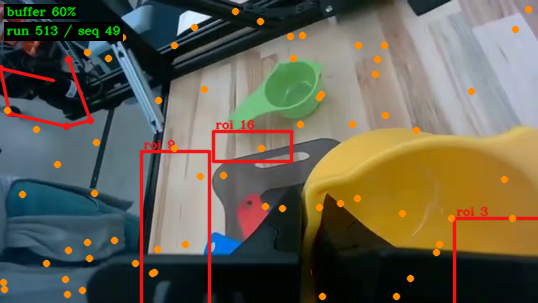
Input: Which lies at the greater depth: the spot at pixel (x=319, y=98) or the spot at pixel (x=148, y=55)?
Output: The spot at pixel (x=148, y=55).
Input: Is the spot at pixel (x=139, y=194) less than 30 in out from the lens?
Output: Yes.
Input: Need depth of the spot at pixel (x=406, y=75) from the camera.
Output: 12.5 in.
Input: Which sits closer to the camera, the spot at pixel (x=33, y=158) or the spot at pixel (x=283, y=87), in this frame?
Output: The spot at pixel (x=283, y=87).
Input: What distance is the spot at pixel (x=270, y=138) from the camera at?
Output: 14.4 in.
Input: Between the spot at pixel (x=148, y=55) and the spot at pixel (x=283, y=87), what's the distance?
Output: 10.2 in.
